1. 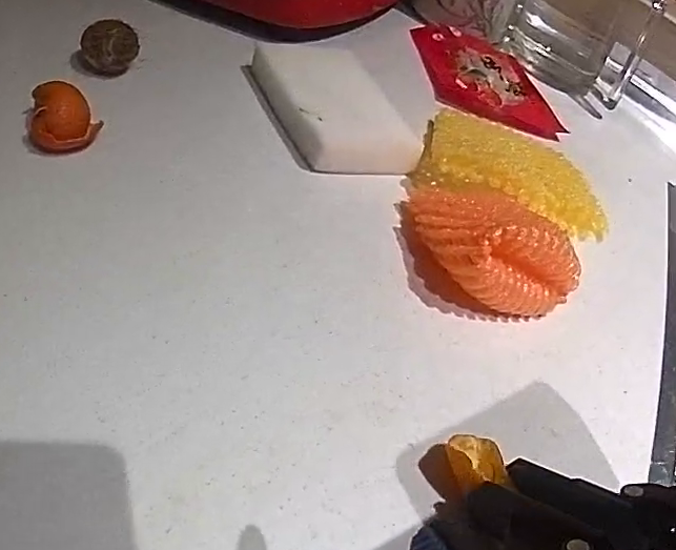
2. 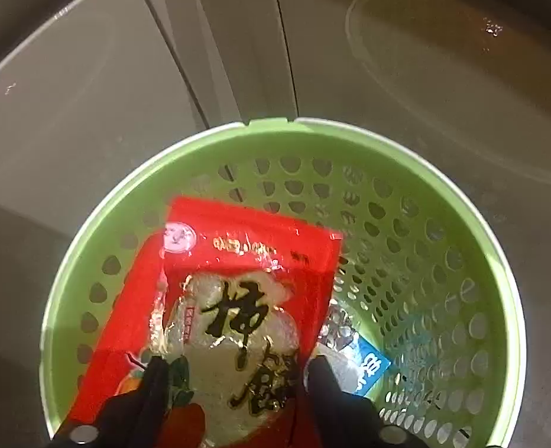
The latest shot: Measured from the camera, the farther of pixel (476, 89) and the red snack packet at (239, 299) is pixel (476, 89).
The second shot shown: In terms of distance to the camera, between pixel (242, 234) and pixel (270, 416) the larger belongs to pixel (242, 234).
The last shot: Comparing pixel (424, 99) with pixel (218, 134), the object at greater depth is pixel (218, 134).
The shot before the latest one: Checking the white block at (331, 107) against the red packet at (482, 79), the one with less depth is the white block.
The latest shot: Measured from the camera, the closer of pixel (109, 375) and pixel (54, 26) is pixel (109, 375).
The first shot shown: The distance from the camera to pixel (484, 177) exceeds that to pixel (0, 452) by 137 millimeters.
